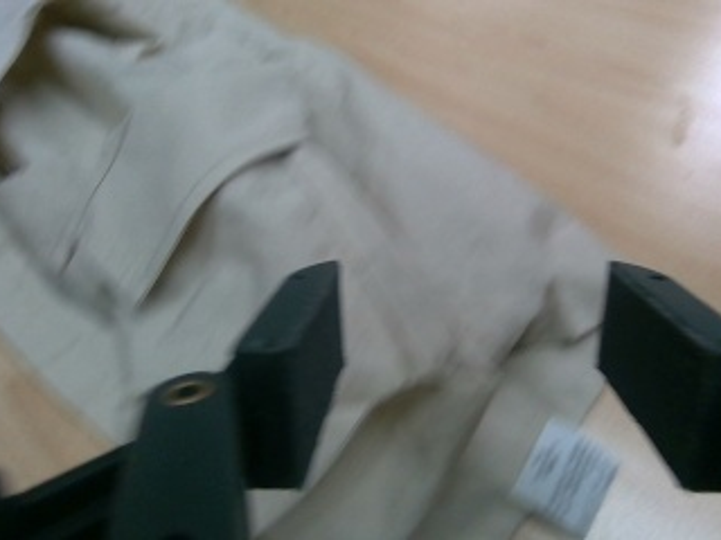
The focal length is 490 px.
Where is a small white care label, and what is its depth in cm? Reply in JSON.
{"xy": [568, 475], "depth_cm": 14.6}
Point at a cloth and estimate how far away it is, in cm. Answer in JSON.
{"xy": [203, 196], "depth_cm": 18.6}
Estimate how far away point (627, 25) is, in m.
0.291
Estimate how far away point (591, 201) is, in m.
0.209
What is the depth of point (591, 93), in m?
0.252
